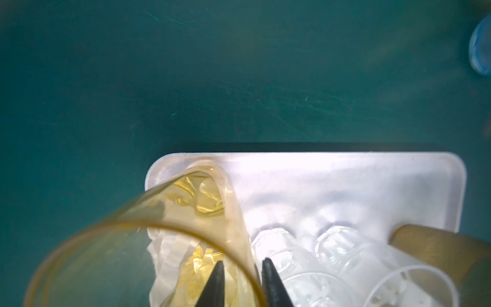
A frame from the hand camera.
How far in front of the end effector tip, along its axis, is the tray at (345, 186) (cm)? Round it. 12
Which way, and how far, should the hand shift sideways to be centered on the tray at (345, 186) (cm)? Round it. right: 13
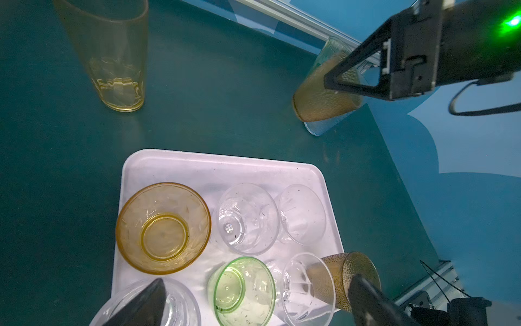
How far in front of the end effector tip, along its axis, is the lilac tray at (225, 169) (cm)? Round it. 23
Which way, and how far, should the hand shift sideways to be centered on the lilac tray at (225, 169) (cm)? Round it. left: 5
